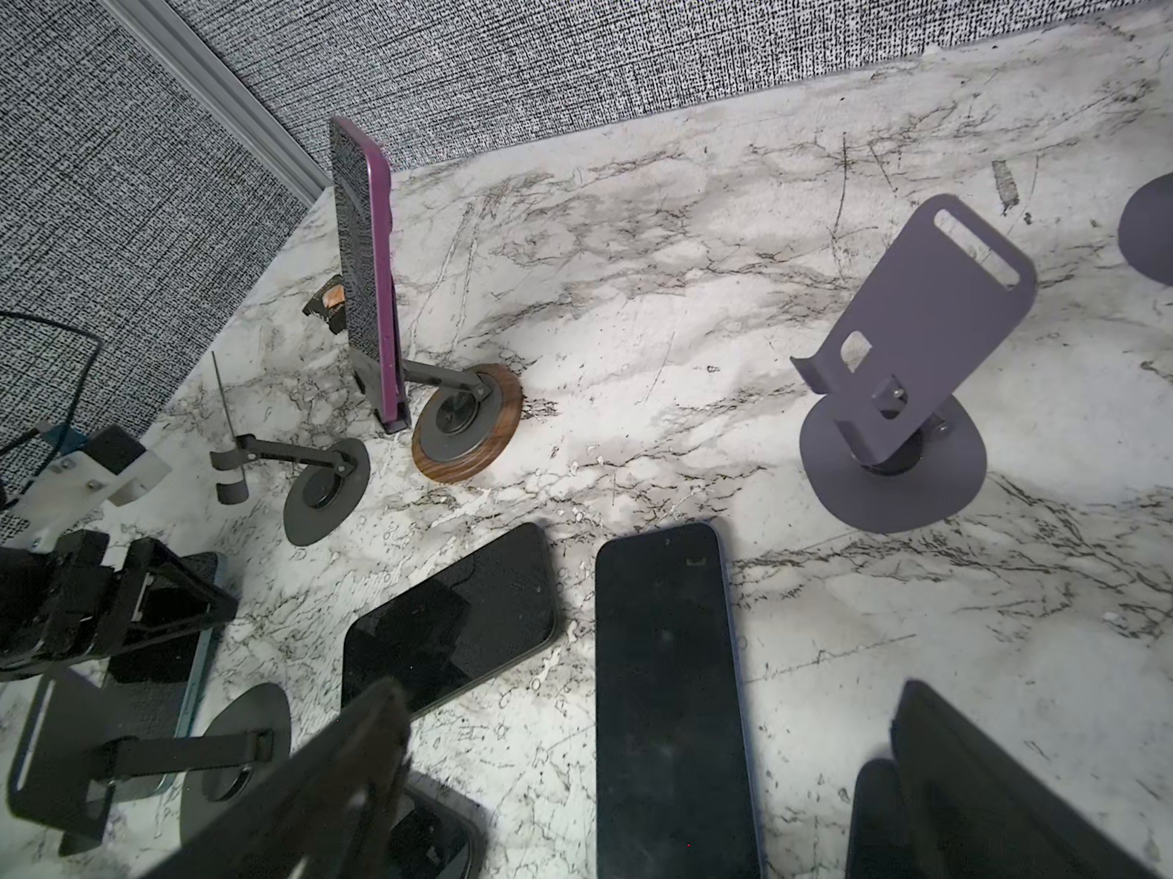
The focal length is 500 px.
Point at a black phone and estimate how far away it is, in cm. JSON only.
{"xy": [676, 826], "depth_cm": 20.9}
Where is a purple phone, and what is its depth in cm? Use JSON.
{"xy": [359, 164], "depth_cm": 24.7}
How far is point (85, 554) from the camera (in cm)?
29.5
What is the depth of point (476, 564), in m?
0.31
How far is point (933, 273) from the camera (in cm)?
18.4
